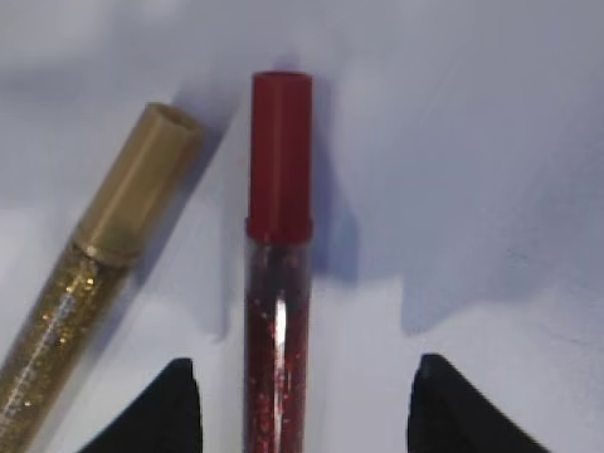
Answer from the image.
how far to the red tube at <278, 220> from the fingertips
Report lengths in centimetres. Answer: 3.0 cm
how far to the gold glue tube at <108, 239> from the fingertips
Report lengths in centimetres. Answer: 4.7 cm
